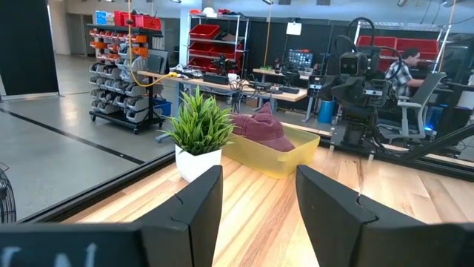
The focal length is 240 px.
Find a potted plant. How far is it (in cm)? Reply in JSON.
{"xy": [203, 125], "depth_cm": 43.0}
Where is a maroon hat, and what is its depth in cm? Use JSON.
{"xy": [261, 127], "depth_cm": 56.6}
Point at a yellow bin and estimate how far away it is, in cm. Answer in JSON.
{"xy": [275, 163], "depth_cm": 50.1}
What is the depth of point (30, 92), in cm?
378.6
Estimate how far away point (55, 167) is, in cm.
215.0
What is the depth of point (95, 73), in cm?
313.6
